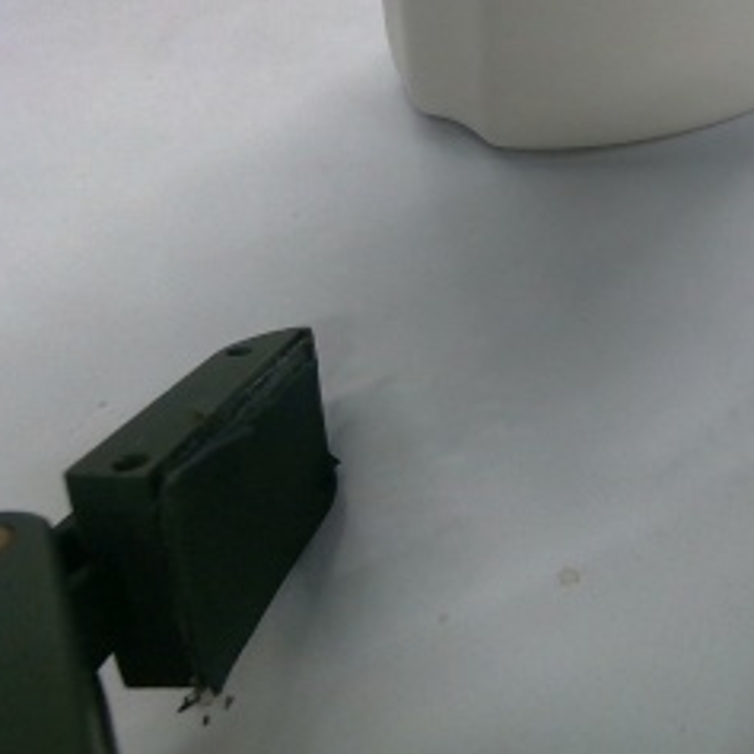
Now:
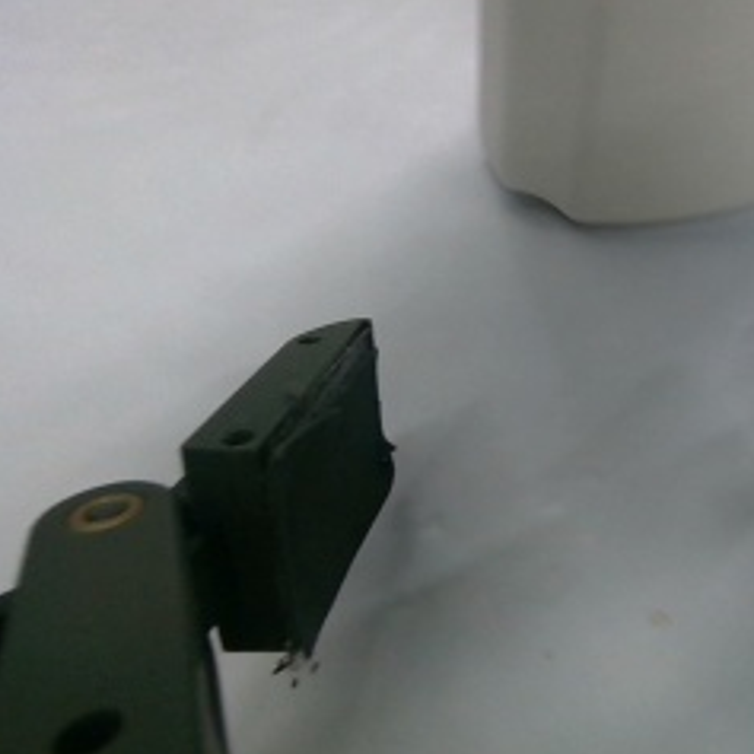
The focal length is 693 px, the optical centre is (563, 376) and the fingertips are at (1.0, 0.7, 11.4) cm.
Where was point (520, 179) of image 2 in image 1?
[433, 102]
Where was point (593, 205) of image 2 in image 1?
[513, 129]
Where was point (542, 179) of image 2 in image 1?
[455, 101]
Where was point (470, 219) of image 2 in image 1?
[383, 145]
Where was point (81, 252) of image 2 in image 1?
out of view
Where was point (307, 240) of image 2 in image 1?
[201, 170]
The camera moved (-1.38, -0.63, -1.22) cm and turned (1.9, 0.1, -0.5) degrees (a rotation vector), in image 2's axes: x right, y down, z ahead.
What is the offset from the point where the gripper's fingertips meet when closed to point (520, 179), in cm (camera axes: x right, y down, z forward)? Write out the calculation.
Same point in image 1: (433, 102)
Lens distortion: small
Corrected for the turn = (433, 102) rotated by (-1.9, -0.1, 0.5) degrees = (436, 127)
Disparity in x = 436 − 520 = -84 px
Pixels from centre = 436 − 563 = -127 px
Depth = (focal length × move right − pixels from centre × move ahead) ÷ disparity = (693 × (-1.38) − (-127) × (-1.22)) ÷ (-84) = (-956.34 − 154.94) ÷ (-84) = -1111.28 ÷ (-84) = 13.2 cm
Right of the camera = (x − centre x) × depth ÷ focal length = (520 − 563) × 13.2 ÷ 693 = -0.8 cm
Down from the camera = (y − centre y) × depth ÷ focal length = (179 − 376) × 13.2 ÷ 693 = -3.8 cm
Offset = (right, down, depth) − fingertips = (-0.8, -3.8, 13.2) − (1.0, 0.7, 11.4) = (-1.8, -4.5, 1.8) cm
Between the fingers? no
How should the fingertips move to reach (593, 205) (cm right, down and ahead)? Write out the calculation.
Same point in image 1: (513, 129)
Lens distortion: small
Corrected for the turn = (513, 129) rotated by (-1.9, -0.1, 0.5) degrees = (514, 154)
Disparity in x = 514 − 593 = -79 px
Pixels from centre = 514 − 563 = -49 px
Depth = (focal length × move right − pixels from centre × move ahead) ÷ disparity = (693 × (-1.38) − (-49) × (-1.22)) ÷ (-79) = (-956.34 − 59.78) ÷ (-79) = -1016.12 ÷ (-79) = 12.9 cm
Right of the camera = (x − centre x) × depth ÷ focal length = (593 − 563) × 12.9 ÷ 693 = 0.6 cm
Down from the camera = (y − centre y) × depth ÷ focal length = (205 − 376) × 12.9 ÷ 693 = -3.2 cm
Offset = (right, down, depth) − fingertips = (0.6, -3.2, 12.9) − (1.0, 0.7, 11.4) = (-0.4, -3.9, 1.5) cm
Between the fingers? no
